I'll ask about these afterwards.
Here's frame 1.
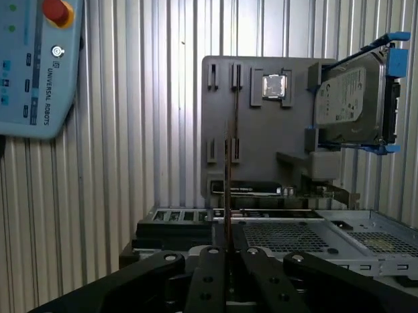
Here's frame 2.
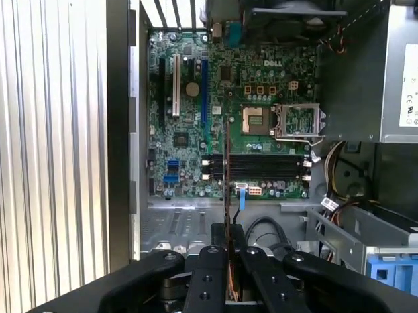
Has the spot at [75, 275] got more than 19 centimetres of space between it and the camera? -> yes
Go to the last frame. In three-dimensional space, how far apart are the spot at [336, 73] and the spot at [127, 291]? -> 36.0 centimetres
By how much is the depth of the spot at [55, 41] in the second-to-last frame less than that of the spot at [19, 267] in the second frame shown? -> 5.5 centimetres
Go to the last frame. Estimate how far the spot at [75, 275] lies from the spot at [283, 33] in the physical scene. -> 46.5 centimetres
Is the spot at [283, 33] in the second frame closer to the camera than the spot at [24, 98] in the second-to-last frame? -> yes
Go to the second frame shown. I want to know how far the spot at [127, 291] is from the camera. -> 8.8 centimetres
